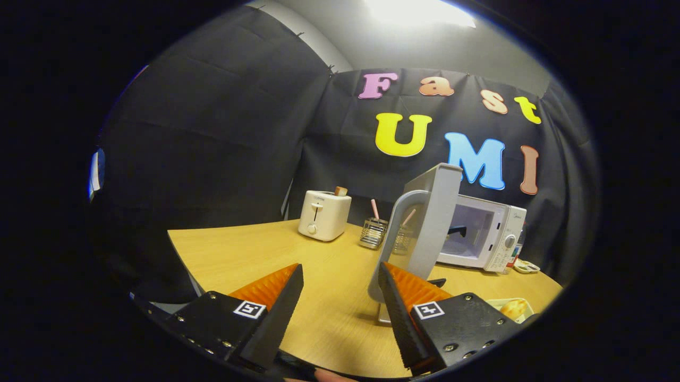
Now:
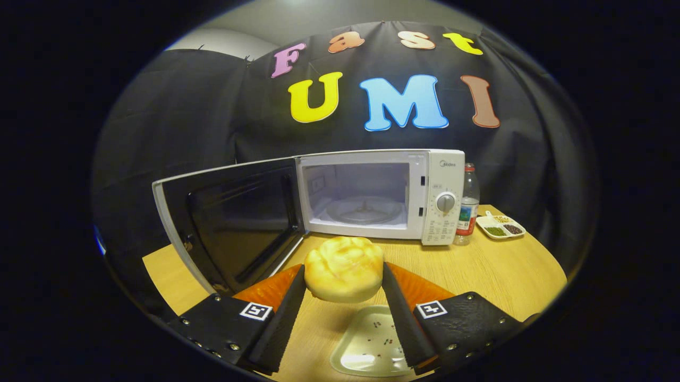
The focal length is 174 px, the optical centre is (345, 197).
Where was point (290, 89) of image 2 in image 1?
[378, 117]
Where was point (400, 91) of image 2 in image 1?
[476, 151]
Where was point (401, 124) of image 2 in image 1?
[471, 180]
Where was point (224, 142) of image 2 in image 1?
[293, 143]
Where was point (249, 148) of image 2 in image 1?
[317, 158]
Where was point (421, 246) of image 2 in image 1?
[482, 272]
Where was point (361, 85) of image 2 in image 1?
[446, 135]
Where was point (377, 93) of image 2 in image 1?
[457, 147]
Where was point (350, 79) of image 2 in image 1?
[436, 126]
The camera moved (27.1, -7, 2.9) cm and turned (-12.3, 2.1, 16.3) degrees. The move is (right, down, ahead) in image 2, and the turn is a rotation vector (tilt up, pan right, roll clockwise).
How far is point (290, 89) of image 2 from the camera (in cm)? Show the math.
Match in image 1: (378, 117)
Lens distortion: too large to triangulate
Depth ≈ 71.7 cm
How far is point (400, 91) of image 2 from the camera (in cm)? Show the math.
Match in image 1: (476, 151)
Lens distortion: too large to triangulate
Depth ≈ 54.9 cm
